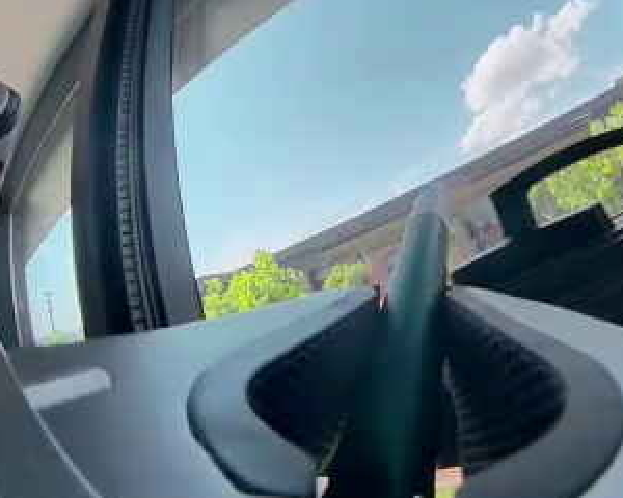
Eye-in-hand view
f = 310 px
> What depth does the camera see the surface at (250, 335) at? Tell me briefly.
The z-distance from the camera to the surface at (250, 335) is 8.1 cm.
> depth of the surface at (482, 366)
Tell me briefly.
In camera coordinates, the surface at (482, 366) has a depth of 8.4 cm.
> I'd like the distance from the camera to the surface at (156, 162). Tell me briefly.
Along the camera's viewing axis, the surface at (156, 162) is 43.1 cm out.
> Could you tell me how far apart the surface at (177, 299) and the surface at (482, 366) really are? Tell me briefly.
The 3D distance between the surface at (177, 299) and the surface at (482, 366) comes to 38.8 cm.
